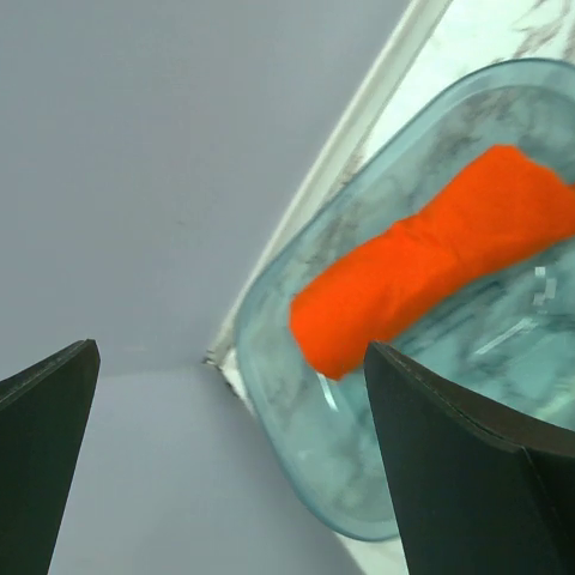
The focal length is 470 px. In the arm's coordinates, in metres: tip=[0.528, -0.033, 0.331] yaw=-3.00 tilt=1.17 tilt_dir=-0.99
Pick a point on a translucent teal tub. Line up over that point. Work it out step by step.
Translucent teal tub: pixel (537, 336)
Spot straight below the gripper: (520, 346)
Offset right in the picture: about 0.011 m
Offset up in the picture: about 0.007 m
Picture right, in the arm's axes = (cos(yaw), sin(yaw)) = (cos(-3.00), sin(-3.00)) = (-0.990, -0.141)
Picture up, in the arm's axes = (-sin(yaw), cos(yaw)) = (0.141, -0.990)
Move = offset right * picture right + offset up * picture up = 0.011 * (-0.990, -0.141) + 0.007 * (0.141, -0.990) = (-0.010, -0.008) m
Target = tip + move = (0.528, -0.033) + (-0.010, -0.008) = (0.518, -0.041) m
Distance to move = sqrt((-0.010)^2 + (-0.008)^2) = 0.013 m
Lined up already (within 0.02 m)? 0.013 < 0.02, so yes
